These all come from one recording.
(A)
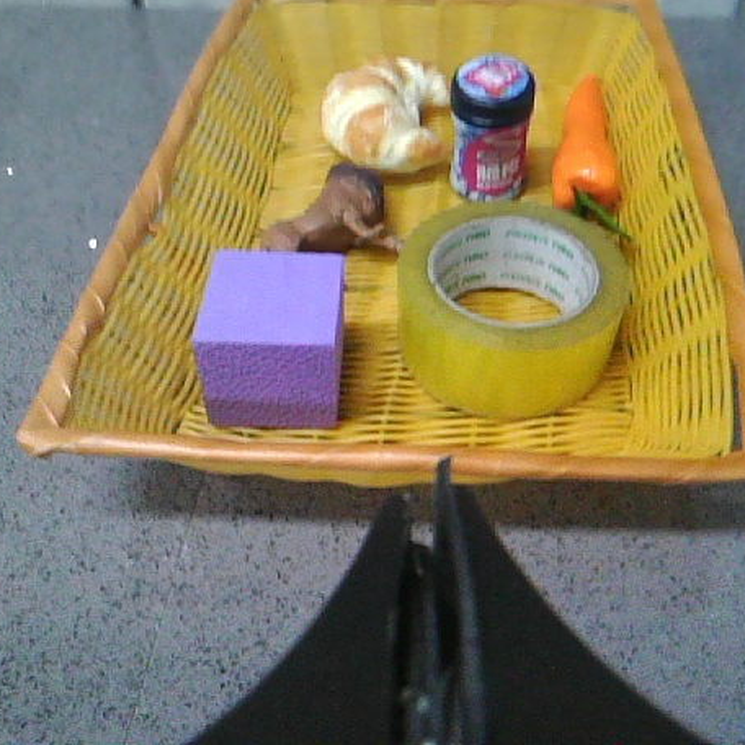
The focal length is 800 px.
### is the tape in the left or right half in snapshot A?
right

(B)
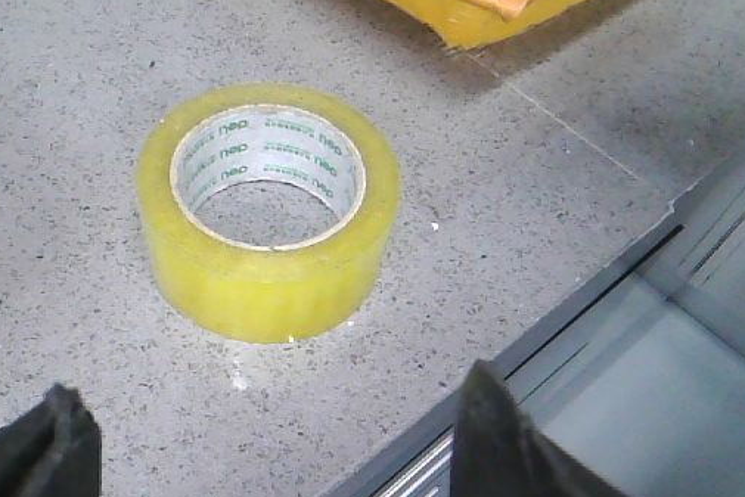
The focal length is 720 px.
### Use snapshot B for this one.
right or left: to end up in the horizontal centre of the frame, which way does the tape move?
right

